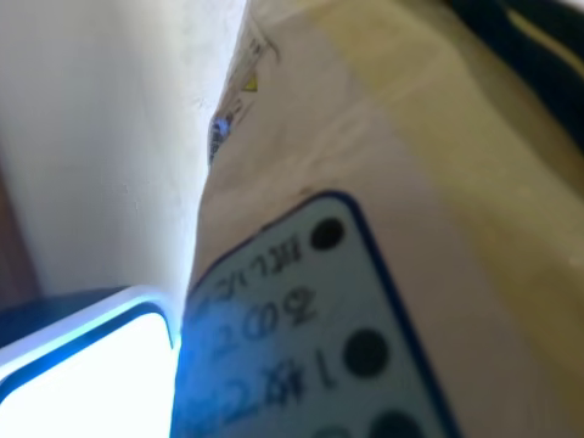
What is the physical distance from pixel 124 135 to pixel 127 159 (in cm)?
1.3

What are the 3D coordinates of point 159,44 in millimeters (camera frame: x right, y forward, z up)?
(-69, 204, 91)

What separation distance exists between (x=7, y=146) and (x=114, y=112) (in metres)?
0.066

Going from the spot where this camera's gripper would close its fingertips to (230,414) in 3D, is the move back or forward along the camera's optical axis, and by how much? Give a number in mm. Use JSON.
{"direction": "back", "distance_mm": 41}

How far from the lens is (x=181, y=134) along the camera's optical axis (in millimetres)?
215

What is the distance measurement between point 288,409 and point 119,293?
14.2 centimetres

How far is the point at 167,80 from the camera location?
0.684 ft

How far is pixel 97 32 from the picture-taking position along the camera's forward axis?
206 millimetres

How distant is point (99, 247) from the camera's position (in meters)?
0.235

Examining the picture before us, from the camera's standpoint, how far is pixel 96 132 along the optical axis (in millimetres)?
218

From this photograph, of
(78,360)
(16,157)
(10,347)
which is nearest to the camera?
(10,347)

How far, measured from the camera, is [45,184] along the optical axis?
0.228m

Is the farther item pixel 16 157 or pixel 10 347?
pixel 16 157

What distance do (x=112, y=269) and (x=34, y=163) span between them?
7.5cm

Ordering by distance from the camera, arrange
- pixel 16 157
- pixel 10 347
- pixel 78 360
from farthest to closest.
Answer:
pixel 16 157 > pixel 78 360 > pixel 10 347

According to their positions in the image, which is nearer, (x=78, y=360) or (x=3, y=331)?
(x=78, y=360)

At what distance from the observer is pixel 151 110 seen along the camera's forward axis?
213 millimetres

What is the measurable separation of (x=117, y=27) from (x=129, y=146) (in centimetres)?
6.2

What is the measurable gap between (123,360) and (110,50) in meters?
0.157

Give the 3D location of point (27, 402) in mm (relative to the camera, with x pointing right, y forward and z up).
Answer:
(-90, 133, -62)

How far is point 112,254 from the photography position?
0.235 meters

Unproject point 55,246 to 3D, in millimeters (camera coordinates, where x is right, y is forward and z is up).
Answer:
(-141, 234, -16)

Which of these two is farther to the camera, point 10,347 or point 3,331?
point 3,331

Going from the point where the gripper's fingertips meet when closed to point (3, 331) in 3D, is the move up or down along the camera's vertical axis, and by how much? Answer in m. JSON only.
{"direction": "down", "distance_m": 0.023}

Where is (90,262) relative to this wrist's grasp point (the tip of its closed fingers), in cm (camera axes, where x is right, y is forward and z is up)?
(-12.2, 14.3, 0.8)

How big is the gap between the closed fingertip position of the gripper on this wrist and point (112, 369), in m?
0.106

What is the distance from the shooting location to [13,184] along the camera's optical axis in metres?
0.223
